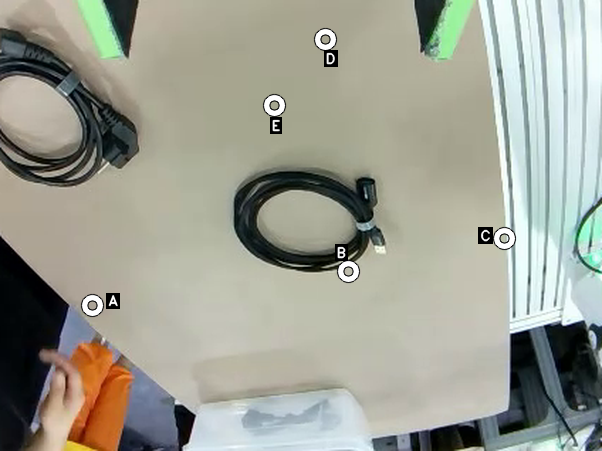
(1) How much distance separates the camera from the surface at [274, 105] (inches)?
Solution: 17.8in.
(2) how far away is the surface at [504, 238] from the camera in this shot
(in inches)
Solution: 23.1in.
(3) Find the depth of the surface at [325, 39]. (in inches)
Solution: 15.9in.
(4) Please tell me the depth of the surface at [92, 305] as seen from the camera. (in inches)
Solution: 27.3in.
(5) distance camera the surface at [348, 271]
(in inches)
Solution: 24.7in.
